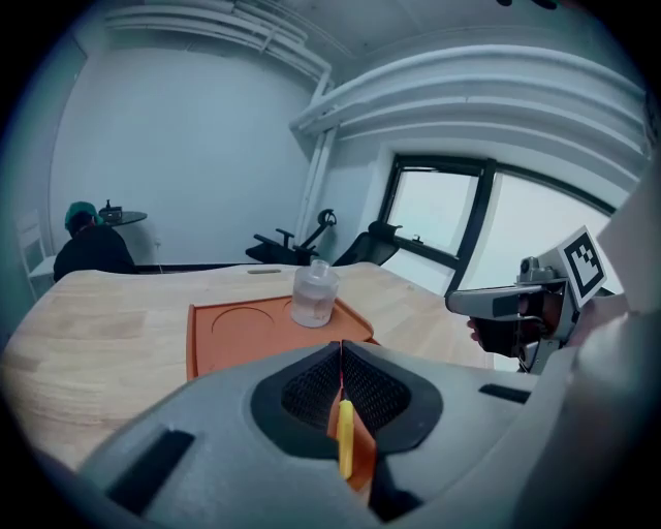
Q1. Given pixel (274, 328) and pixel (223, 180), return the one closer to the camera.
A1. pixel (274, 328)

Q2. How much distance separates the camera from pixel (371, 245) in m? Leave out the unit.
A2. 1.25

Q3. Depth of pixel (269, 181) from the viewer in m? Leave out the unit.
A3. 1.68

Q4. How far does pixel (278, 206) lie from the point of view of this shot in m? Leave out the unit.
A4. 1.88

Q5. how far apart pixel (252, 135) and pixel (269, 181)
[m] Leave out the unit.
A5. 0.57

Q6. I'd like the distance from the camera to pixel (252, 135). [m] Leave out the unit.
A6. 1.33

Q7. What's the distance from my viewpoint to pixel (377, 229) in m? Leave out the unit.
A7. 1.28

